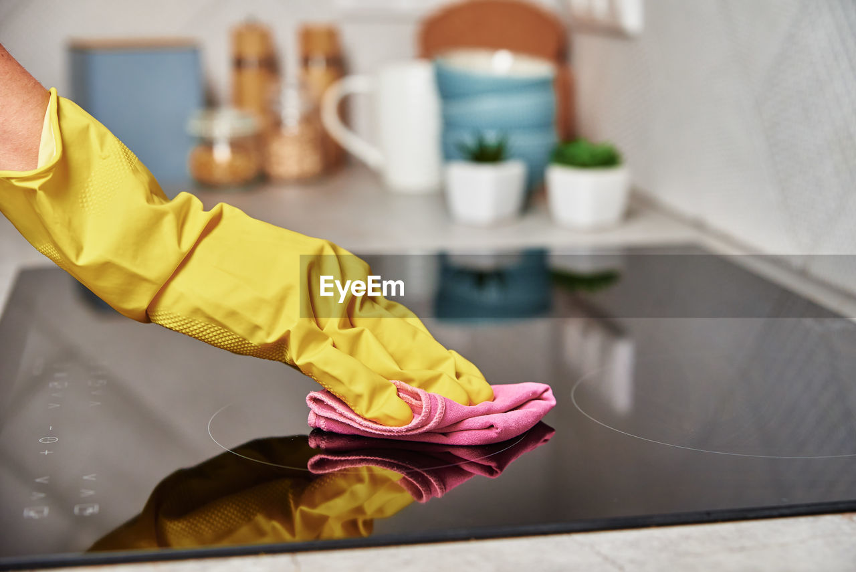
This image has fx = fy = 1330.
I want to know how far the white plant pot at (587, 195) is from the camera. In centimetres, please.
about 148.6 cm
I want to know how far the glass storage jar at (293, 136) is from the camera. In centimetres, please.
about 170.5 cm
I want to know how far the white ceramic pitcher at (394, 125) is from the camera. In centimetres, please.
about 166.6 cm
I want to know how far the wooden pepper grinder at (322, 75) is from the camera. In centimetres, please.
about 178.5 cm
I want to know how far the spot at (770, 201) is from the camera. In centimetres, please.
about 140.1 cm
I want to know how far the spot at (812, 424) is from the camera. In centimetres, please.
about 106.5 cm
